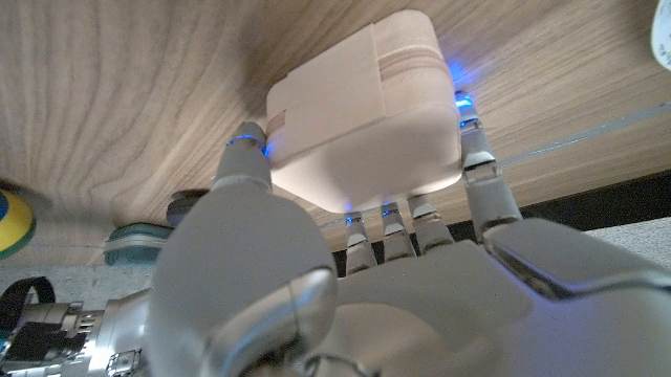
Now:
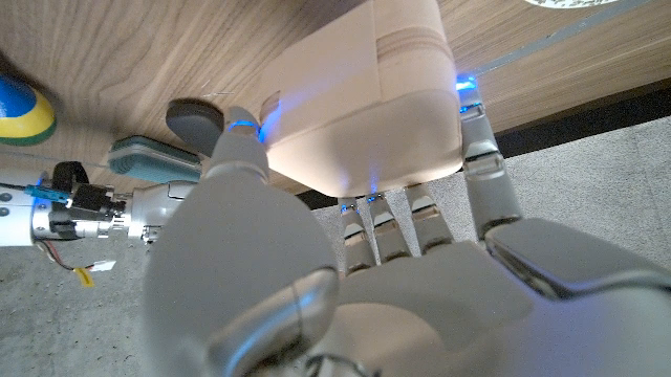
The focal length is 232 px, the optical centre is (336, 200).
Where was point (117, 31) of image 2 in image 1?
[104, 133]
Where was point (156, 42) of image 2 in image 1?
[153, 140]
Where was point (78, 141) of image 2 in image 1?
[74, 231]
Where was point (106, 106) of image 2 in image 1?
[100, 201]
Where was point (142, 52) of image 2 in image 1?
[136, 152]
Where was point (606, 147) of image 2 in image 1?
out of view
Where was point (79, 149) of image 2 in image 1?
[76, 236]
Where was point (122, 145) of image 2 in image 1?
[120, 234]
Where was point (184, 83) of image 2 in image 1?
[189, 176]
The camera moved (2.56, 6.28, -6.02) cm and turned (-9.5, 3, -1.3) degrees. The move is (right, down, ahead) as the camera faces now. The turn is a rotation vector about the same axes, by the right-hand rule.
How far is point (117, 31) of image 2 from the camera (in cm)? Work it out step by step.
Match in image 1: (104, 133)
Lens distortion: small, but non-square pixels can throw off triangulation
Depth ≈ 19.5 cm
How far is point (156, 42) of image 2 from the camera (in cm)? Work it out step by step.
Match in image 1: (153, 140)
Lens distortion: small, but non-square pixels can throw off triangulation
Depth ≈ 20.7 cm
